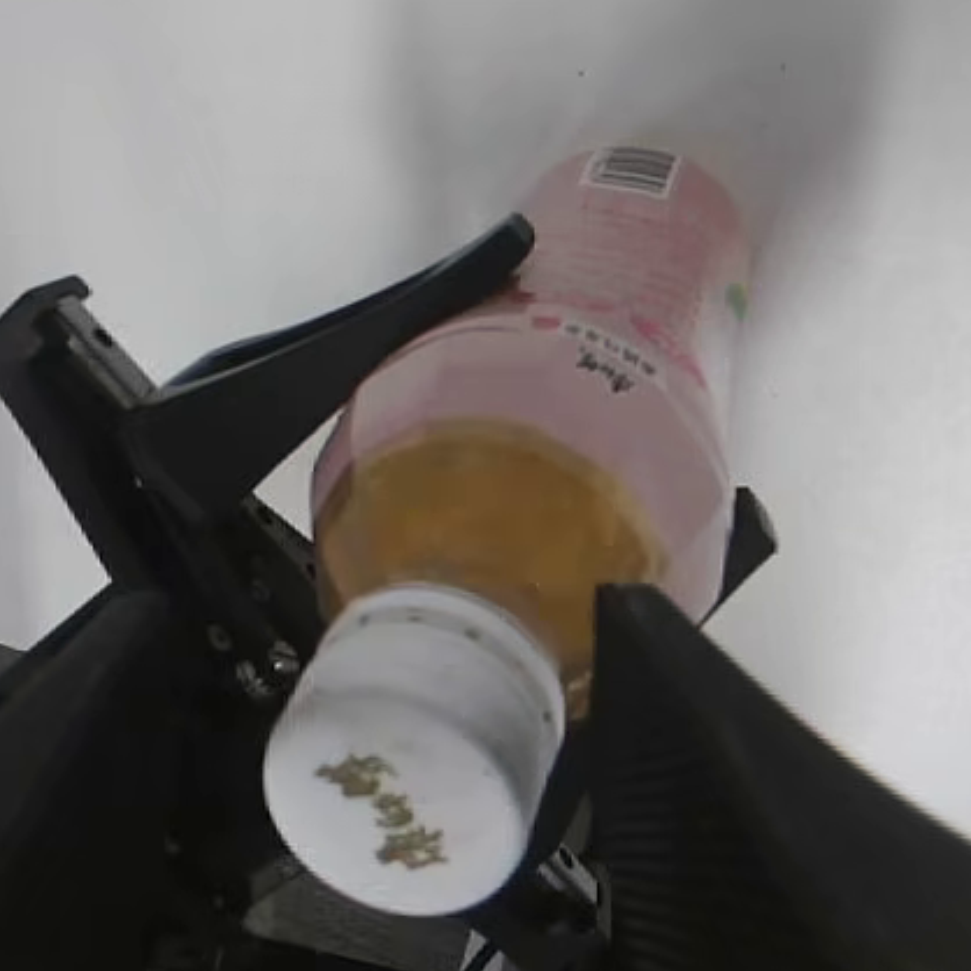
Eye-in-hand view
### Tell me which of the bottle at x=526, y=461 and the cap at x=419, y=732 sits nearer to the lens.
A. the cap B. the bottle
A

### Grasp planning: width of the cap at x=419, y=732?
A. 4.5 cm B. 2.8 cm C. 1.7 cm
B

